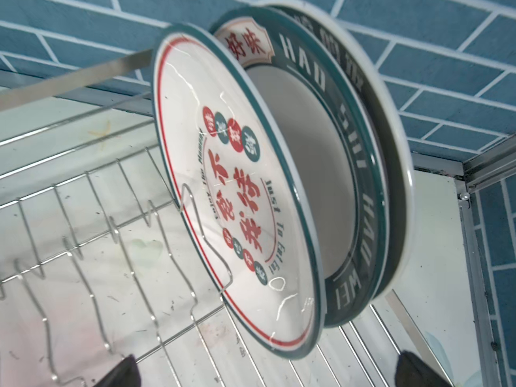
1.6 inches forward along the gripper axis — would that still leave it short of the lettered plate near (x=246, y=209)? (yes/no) Yes.
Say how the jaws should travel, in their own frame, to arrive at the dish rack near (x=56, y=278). Left by 7.7 inches, then down by 3.0 inches, then forward by 5.6 inches.
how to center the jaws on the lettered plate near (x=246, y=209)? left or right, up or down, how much Left by 0.4 inches, then up by 0.4 inches.
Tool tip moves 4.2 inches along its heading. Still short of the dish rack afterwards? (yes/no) Yes.
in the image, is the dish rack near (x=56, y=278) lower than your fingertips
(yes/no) No.
